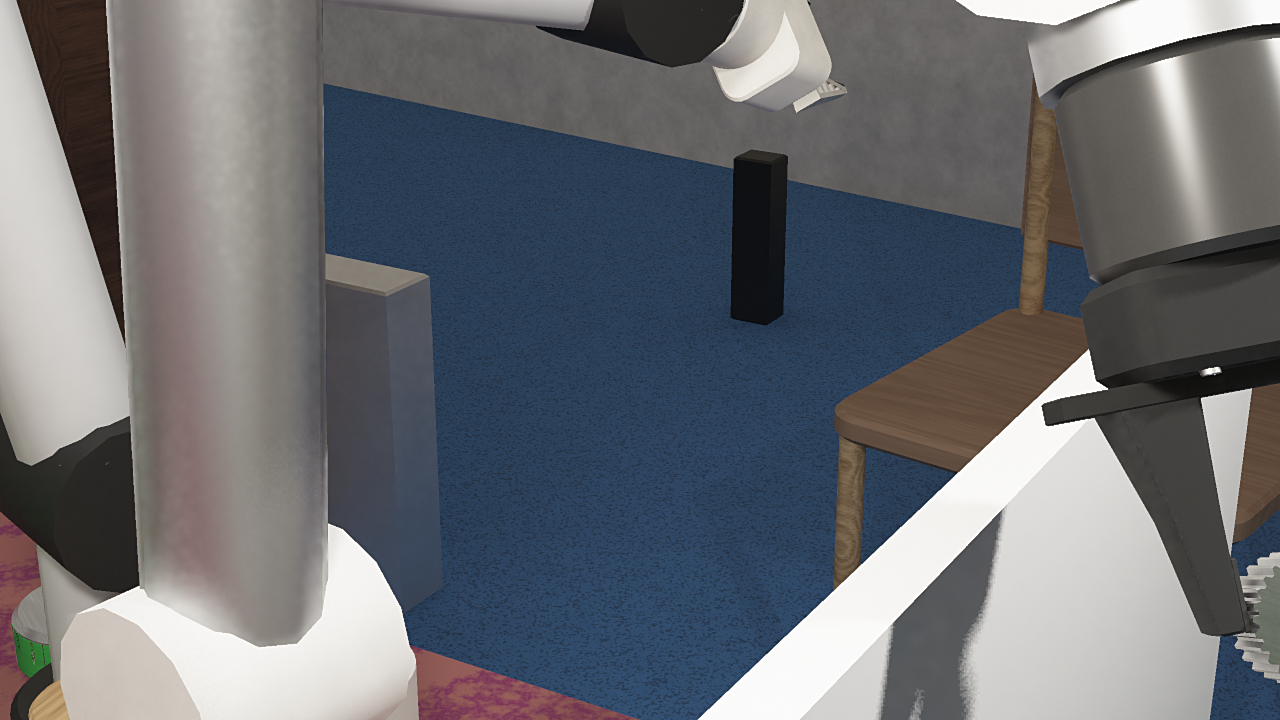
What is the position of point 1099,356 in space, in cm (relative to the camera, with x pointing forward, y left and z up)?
(47.6, -11.6, 0.1)

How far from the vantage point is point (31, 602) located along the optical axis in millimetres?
1097

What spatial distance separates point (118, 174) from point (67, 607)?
354 millimetres

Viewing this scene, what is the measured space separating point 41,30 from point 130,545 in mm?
1327

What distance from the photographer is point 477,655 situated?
236.9cm

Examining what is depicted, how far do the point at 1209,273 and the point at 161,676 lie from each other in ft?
1.434

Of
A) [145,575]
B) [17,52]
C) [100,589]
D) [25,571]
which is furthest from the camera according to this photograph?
[25,571]

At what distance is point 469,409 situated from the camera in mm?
3111

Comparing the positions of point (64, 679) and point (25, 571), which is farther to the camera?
point (25, 571)

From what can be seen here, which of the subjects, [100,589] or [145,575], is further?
[100,589]

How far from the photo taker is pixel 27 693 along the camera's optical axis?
1.004m

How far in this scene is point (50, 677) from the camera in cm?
101.9

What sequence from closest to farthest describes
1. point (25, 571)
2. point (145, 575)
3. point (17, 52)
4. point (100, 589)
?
point (145, 575), point (17, 52), point (100, 589), point (25, 571)

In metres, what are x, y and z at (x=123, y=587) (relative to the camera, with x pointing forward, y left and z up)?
(0.936, 0.256, -0.113)

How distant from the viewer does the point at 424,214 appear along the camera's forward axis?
413.7 cm

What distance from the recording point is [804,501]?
2.785 meters

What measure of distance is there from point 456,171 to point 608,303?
1002 millimetres

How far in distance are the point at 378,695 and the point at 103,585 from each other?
21.9cm

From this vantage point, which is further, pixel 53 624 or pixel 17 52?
pixel 53 624

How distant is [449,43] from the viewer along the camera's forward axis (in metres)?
4.959

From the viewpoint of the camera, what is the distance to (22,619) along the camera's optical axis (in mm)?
1078

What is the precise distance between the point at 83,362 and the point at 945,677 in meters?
0.525

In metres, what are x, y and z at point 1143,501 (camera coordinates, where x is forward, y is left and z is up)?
(0.470, -0.126, -0.035)
